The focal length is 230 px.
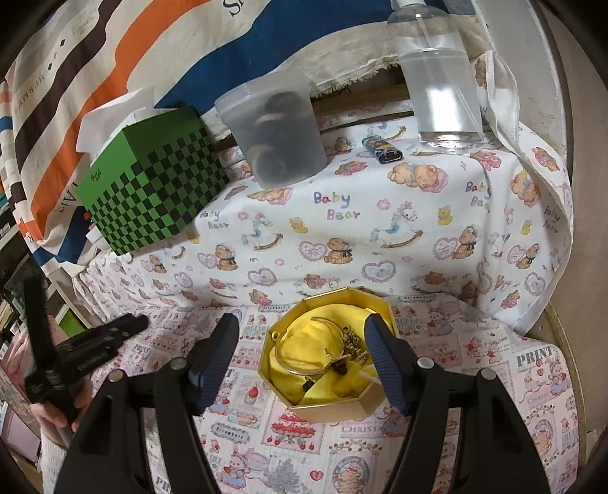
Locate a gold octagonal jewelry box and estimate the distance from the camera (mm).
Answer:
[342,409], 135 mm

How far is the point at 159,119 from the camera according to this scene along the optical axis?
0.192m

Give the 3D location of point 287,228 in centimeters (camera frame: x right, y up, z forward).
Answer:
(-1.4, 2.6, 21.6)

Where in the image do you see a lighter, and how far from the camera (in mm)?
[382,150], 180 mm

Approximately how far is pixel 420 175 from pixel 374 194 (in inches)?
1.59

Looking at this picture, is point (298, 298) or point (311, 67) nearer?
point (311, 67)

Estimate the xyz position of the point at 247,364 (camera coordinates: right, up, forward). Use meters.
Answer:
(-0.060, -0.119, 0.231)

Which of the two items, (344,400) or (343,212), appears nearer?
(344,400)

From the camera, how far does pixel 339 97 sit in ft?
0.802

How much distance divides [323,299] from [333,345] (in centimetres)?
5.0

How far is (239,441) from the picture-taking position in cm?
15.7

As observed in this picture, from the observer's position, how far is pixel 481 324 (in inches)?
7.01

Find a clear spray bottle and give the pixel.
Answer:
[436, 72]

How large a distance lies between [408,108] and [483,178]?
0.441ft

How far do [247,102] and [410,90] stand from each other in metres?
0.151

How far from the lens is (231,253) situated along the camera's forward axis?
0.843ft

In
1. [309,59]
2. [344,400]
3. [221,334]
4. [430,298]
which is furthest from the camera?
[430,298]

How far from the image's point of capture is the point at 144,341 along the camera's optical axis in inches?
12.26

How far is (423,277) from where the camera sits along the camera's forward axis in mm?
218

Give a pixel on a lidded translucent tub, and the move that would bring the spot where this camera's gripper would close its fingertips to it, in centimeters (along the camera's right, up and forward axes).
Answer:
[277, 129], offset (-2.3, 14.7, 5.0)

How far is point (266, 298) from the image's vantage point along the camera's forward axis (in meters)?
0.296

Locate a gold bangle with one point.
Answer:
[288, 364]
